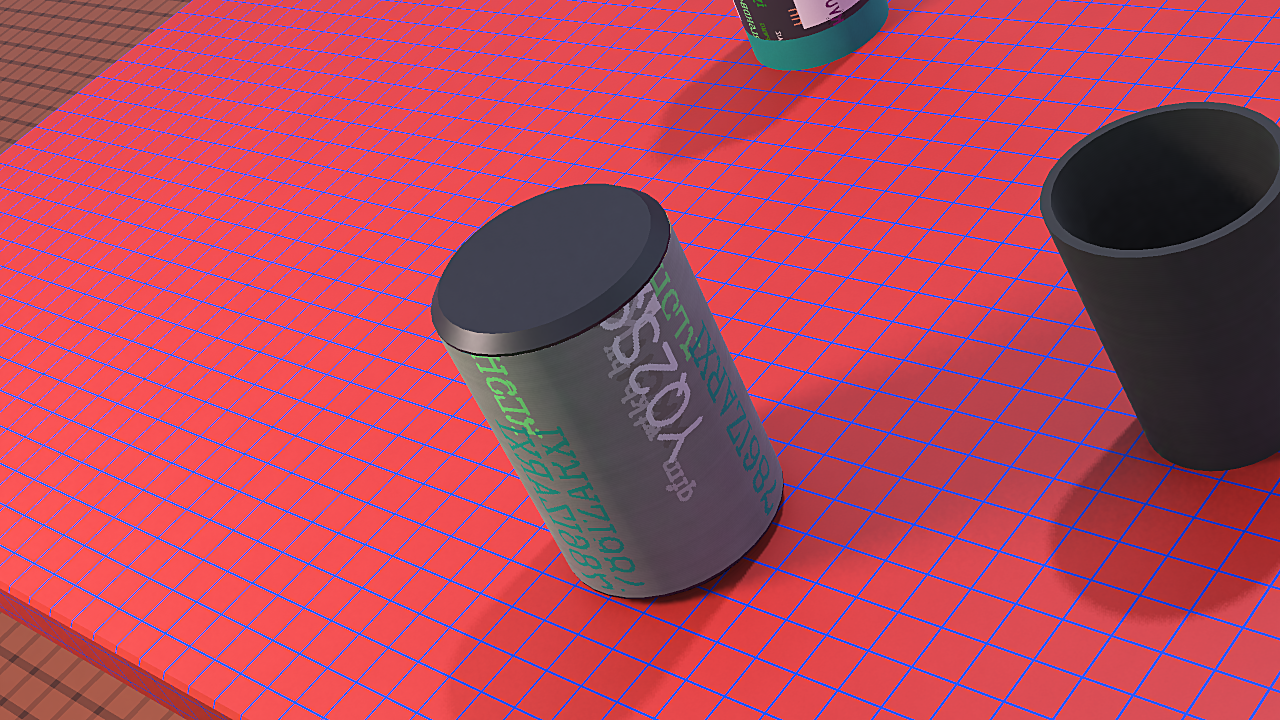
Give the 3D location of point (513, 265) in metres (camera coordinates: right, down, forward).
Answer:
(-0.036, -0.027, 0.561)

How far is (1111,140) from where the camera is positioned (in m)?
0.544

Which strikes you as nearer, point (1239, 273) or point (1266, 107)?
point (1239, 273)

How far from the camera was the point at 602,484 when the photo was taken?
1.851 ft

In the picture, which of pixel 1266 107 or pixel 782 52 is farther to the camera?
pixel 782 52

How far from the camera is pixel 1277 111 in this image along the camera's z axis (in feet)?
2.186

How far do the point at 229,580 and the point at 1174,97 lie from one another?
1.227 feet

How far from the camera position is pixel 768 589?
584 mm

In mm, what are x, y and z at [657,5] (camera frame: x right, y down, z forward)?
(8, -161, 892)

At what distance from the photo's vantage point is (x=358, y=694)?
617mm

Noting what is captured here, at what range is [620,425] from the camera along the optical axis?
1.809ft

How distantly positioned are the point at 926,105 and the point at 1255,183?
22.7cm

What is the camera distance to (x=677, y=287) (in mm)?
551

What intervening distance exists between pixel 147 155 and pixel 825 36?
36.9cm

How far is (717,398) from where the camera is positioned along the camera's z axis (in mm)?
570

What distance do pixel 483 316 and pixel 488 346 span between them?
0.011 m

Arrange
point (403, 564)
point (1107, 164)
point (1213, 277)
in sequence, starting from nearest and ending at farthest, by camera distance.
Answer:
point (1213, 277), point (1107, 164), point (403, 564)

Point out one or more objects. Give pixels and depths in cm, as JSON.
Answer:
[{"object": "can", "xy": [610, 389], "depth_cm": 54.4}]
